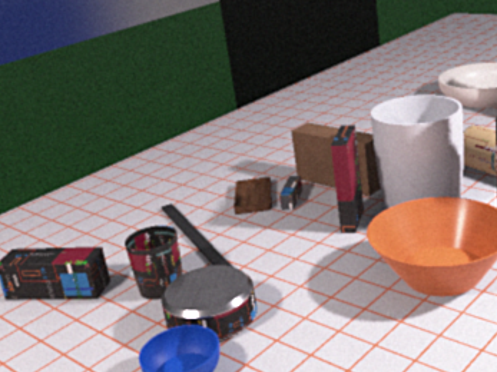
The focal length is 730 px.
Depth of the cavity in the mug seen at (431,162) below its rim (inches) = 4.5 inches
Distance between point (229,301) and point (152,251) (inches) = 4.2 inches
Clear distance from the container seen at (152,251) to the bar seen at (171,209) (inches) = 1.4 inches
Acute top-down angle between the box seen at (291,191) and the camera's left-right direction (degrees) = 75 deg
